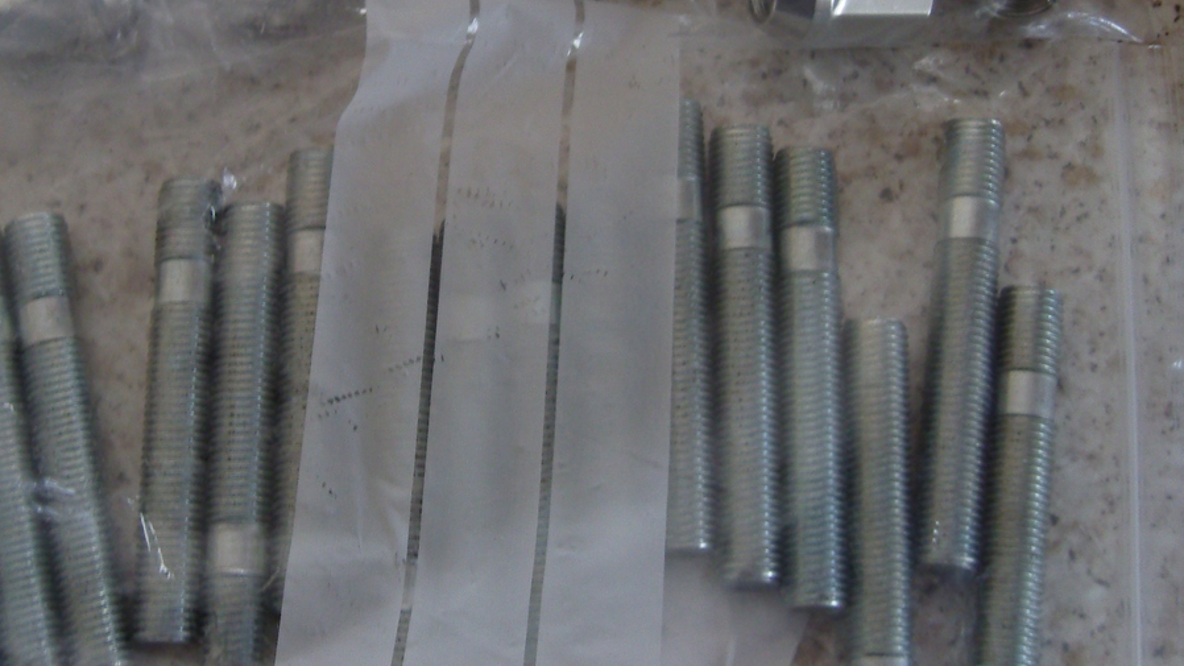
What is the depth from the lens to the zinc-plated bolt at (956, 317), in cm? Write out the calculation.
Edges: (979, 118), (944, 570)
True size parallel to the image plane ≈ 8.2 cm
Apparent size = √((979 − 944)² + (570 − 118)²) = 453 px
Focal length ≈ 1660 px
Distance from the camera = focal length × true size / apparent size = 1660 × 8.2 / 453 = 30.0 cm
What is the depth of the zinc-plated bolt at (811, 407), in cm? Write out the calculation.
Edges: (808, 148), (817, 610)
True size parallel to the image plane ≈ 8.3 cm
Apparent size = √((817 − 808)² + (610 − 148)²) = 462 px
Distance from the camera = focal length × true size / apparent size = 1660 × 8.3 / 462 = 29.8 cm
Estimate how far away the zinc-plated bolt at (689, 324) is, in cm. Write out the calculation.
Edges: (691, 98), (691, 554)
True size parallel to the image plane ≈ 8.2 cm
Apparent size = 554 − 98 = 456 px
Distance from the camera = focal length × true size / apparent size = 1660 × 8.2 / 456 = 29.9 cm
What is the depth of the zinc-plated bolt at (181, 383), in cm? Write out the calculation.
Edges: (187, 178), (166, 641)
True size parallel to the image plane ≈ 8.3 cm
Apparent size = √((187 − 166)² + (641 − 178)²) = 463 px
Distance from the camera = focal length × true size / apparent size = 1660 × 8.3 / 463 = 29.8 cm
